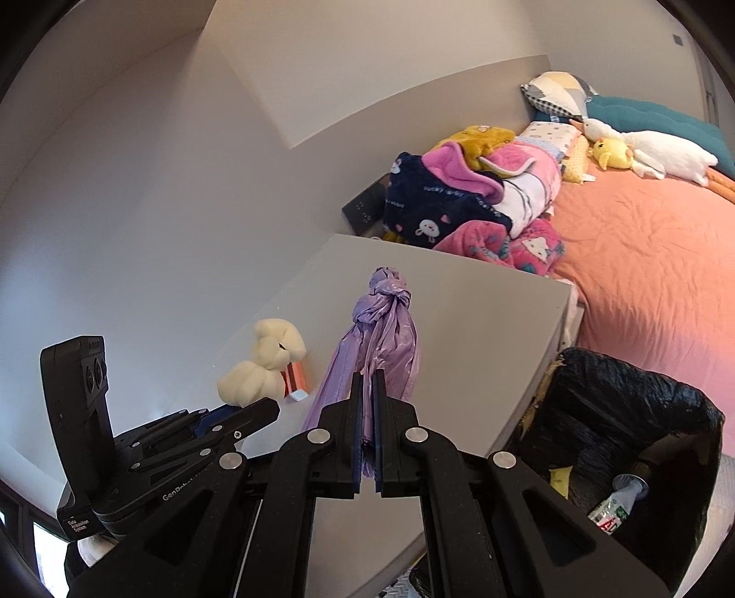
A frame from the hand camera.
larger camera distance the spot at 499,434 or the spot at 576,461	The spot at 576,461.
camera-nearest of the spot at 158,229 and the spot at 454,386	The spot at 454,386.
the spot at 289,140 observed depth	484 mm.
viewer distance to the spot at 278,364	189 mm.
distance camera to the spot at 500,517	50 mm.
